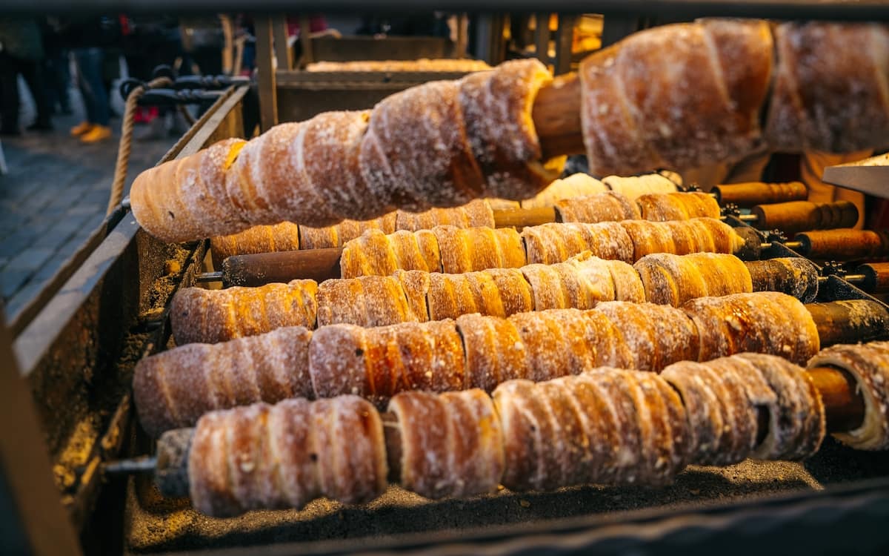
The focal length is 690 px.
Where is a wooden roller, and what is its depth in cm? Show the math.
Position in the image: (278, 267)
Edges: (198, 279), (338, 262)
Span in the image = √((338 - 198)² + (279 - 262)²) = 141 px
True span ≈ 12.1 cm
Distance from the camera = focal length · true span / span in the image = 690 · 12.1 / 141 = 59.2 cm
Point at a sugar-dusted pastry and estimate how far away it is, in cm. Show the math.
Position in the image: (286, 454)
Edges: (188, 468), (384, 442)
Span in the image = √((384 - 188)² + (468 - 442)²) = 198 px
True span ≈ 11.2 cm
Distance from the camera = focal length · true span / span in the image = 690 · 11.2 / 198 = 39.0 cm
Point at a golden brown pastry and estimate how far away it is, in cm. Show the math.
Position in the image: (358, 159)
Edges: (134, 209), (533, 124)
Span in the image = √((533 - 134)² + (209 - 124)²) = 408 px
True span ≈ 24.4 cm
Distance from the camera = focal length · true span / span in the image = 690 · 24.4 / 408 = 41.3 cm
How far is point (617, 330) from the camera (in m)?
0.488
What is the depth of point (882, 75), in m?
0.327
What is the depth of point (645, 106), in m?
0.356
